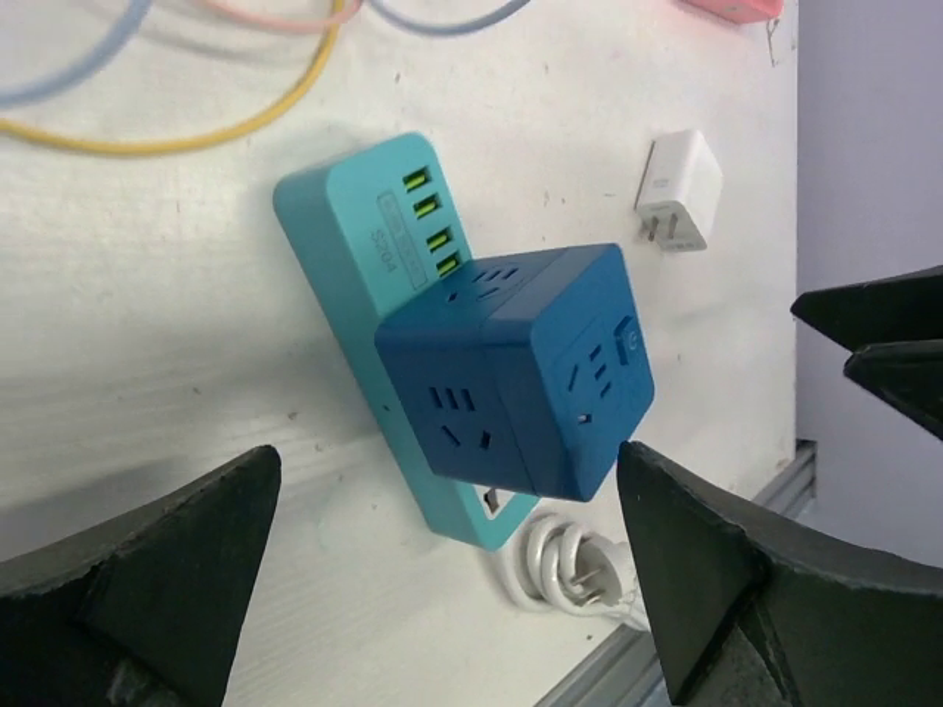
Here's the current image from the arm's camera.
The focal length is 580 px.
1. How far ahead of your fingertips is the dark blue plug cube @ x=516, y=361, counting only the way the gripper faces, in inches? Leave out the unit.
0.6
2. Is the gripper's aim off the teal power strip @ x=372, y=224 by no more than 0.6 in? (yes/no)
No.
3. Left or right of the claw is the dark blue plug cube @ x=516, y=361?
right
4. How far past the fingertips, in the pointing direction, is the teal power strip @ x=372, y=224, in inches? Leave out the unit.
2.8
